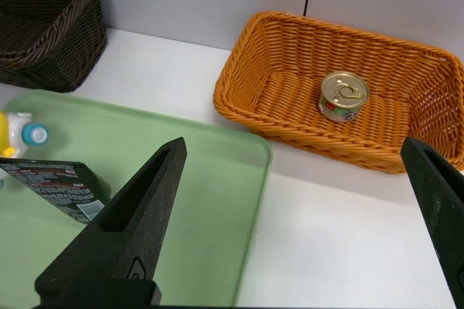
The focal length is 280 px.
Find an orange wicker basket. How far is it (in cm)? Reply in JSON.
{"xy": [292, 48], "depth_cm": 42.8}
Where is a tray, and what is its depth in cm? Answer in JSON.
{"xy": [108, 136], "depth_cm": 38.8}
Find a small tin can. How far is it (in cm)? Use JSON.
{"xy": [344, 94], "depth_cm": 38.6}
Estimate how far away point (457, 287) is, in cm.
7.9
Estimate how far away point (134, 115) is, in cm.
40.5
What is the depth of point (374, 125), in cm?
40.9
